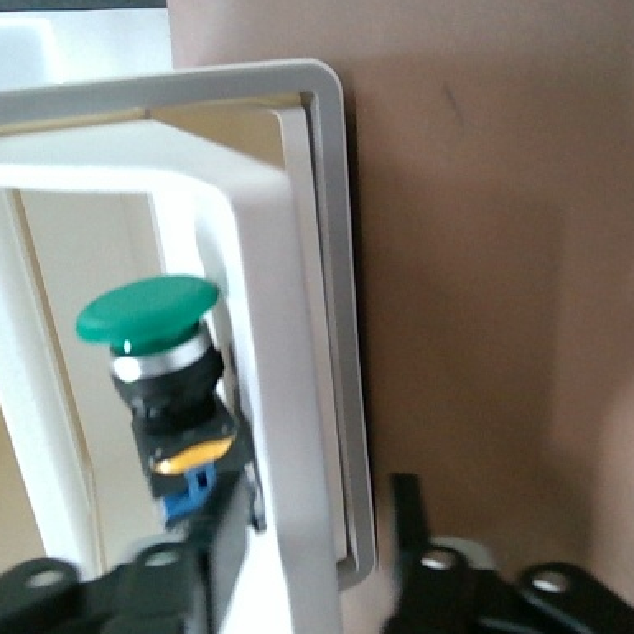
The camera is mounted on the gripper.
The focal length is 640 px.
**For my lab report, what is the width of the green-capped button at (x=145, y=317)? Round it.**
Probably around 4 cm.

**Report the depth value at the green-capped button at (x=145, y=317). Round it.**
About 17 cm from the camera.

